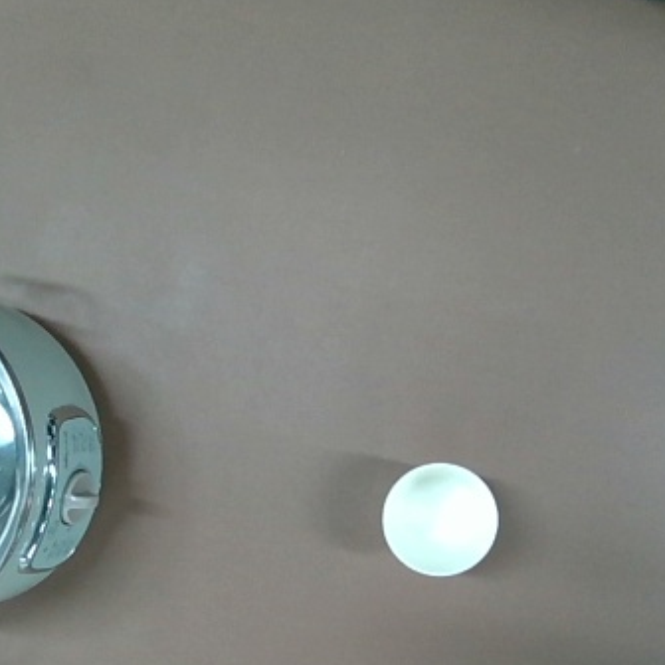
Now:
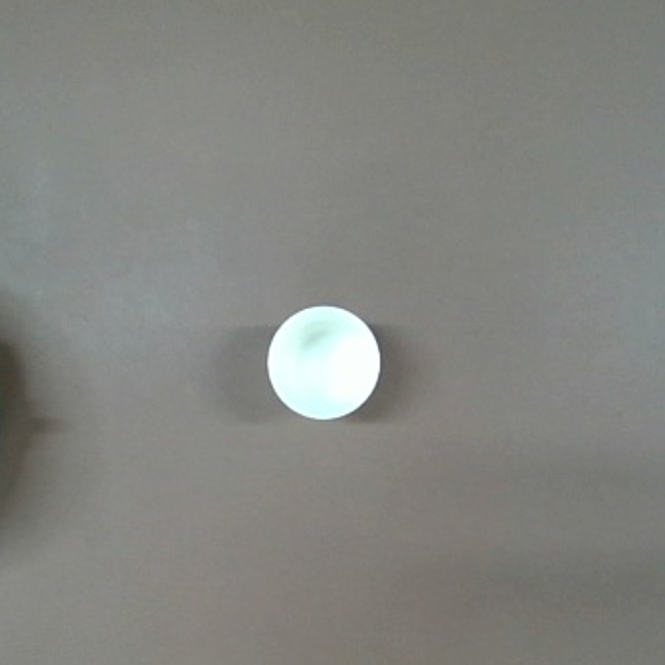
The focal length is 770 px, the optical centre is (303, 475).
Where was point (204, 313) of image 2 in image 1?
[323, 432]
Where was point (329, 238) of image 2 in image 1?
[462, 385]
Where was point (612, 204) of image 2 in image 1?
out of view
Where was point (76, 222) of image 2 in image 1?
[216, 319]
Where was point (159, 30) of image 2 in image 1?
[337, 154]
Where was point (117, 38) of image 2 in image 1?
[295, 154]
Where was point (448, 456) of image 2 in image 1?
[537, 624]
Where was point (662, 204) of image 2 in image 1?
out of view
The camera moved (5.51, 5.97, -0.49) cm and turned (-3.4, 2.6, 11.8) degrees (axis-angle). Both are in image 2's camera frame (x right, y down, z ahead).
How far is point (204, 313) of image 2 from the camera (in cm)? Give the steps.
Same point in image 1: (323, 432)
Lens distortion: small
Without the rotation = (323, 432) rotated by (3.4, -2.6, -11.8) degrees = (274, 387)
Shift in y = 387 - 313 = 74 px
Pixels from centre = 387 - 475 = -88 px
Depth = (focal length * move down - pixels from centre * move ahead) / shift = (770 * 5.97 - (-88) * (-0.49)) / 74 = (4596.9 - 43.12) / 74 = 4553.78 / 74 = 61.5 cm
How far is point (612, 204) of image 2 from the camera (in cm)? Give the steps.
Same point in image 1: out of view, so can't triangulate
Depth ≈ 58.1 cm
